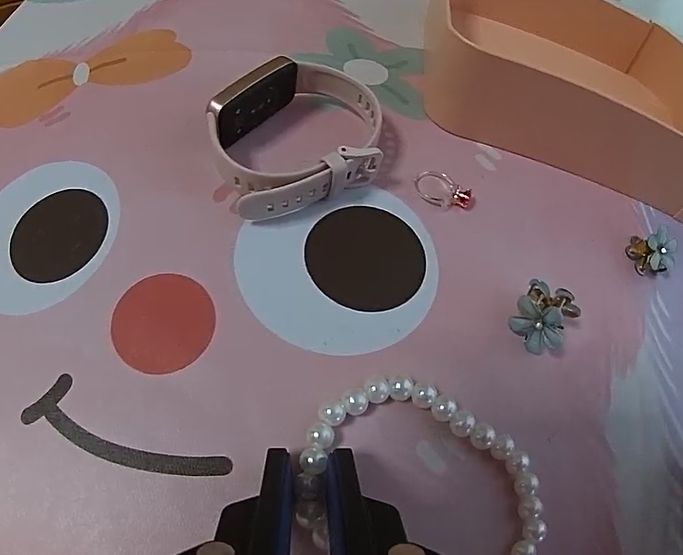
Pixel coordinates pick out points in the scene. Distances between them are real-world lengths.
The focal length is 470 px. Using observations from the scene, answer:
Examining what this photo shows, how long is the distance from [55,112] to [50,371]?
0.419ft

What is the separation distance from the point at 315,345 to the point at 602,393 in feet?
0.344

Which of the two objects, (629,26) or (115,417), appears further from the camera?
(629,26)

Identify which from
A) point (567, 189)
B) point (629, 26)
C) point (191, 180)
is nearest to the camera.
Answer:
point (191, 180)

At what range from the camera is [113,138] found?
175 mm

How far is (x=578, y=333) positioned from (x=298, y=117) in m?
0.139

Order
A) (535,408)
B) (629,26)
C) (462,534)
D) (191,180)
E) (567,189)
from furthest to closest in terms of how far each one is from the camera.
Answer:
(629,26) → (567,189) → (191,180) → (535,408) → (462,534)

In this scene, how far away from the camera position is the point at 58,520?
0.106 m

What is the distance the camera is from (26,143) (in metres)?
0.171

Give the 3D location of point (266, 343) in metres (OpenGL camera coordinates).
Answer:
(-0.023, -0.020, -0.141)

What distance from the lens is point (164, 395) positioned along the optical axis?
0.423 feet

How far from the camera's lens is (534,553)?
0.118 meters

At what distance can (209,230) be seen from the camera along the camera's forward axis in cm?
15.8

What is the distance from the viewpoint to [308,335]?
0.472ft

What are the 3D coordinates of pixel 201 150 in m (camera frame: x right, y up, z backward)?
(-0.053, 0.051, -0.175)

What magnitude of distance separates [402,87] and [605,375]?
151 millimetres

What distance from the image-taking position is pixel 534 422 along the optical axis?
140 millimetres

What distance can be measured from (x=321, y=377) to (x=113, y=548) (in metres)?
0.080

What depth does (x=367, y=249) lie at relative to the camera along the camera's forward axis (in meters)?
0.162

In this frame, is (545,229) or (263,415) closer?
(263,415)

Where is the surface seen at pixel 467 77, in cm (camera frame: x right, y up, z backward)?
(5.0, 8.0, -17.1)

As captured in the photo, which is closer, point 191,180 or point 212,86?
point 191,180

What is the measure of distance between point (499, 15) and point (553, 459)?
0.839 feet
